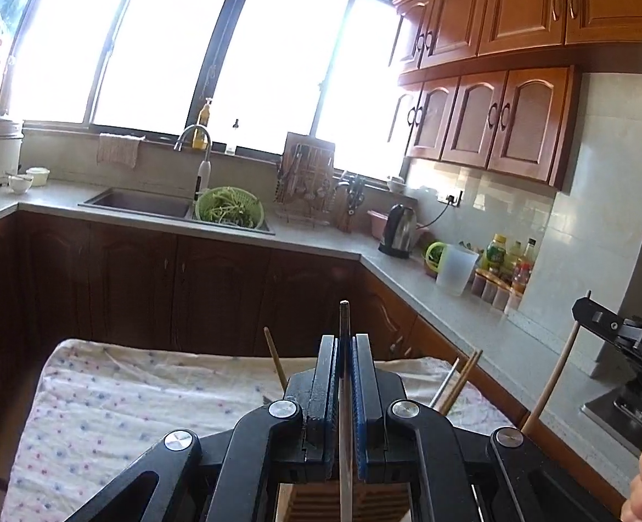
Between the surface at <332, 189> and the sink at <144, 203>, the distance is 0.92 m.
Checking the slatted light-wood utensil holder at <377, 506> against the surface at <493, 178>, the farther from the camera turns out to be the surface at <493, 178>.
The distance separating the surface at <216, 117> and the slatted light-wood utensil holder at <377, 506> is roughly 1.79 m.
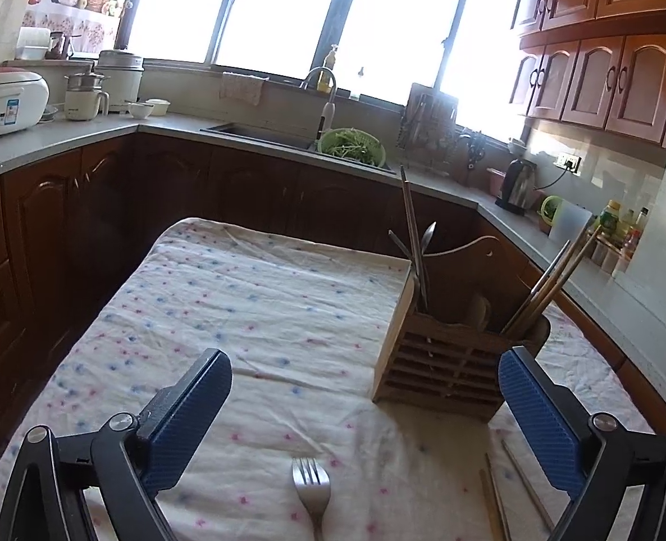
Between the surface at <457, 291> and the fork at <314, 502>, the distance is 0.24 m.
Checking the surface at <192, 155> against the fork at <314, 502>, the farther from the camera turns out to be the surface at <192, 155>.
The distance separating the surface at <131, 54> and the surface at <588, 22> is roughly 2.01 m.
